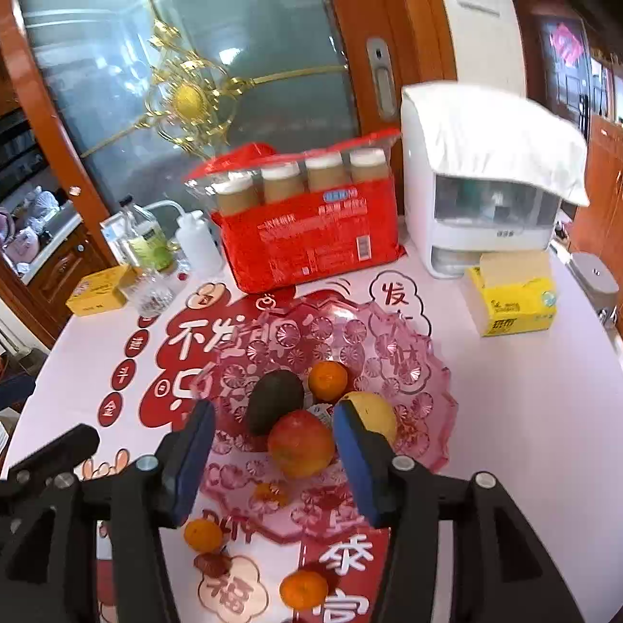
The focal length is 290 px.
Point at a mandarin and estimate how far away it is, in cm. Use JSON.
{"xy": [328, 381], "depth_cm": 31.5}
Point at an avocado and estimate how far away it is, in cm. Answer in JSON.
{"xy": [275, 400], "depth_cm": 29.7}
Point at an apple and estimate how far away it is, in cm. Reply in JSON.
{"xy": [301, 444], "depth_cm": 25.5}
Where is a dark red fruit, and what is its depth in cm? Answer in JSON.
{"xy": [213, 563], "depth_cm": 22.1}
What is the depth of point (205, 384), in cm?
31.8
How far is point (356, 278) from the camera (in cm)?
45.7
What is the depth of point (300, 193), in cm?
37.6
